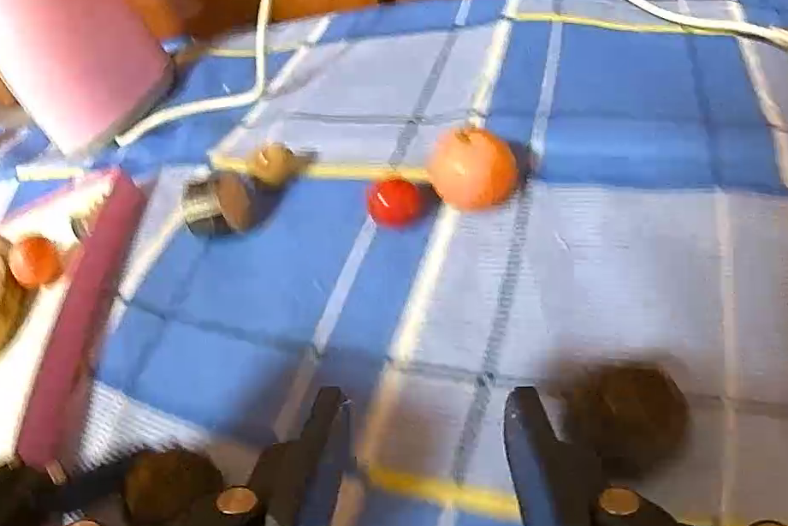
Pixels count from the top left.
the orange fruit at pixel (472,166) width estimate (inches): 1.6
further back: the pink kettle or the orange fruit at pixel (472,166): pink kettle
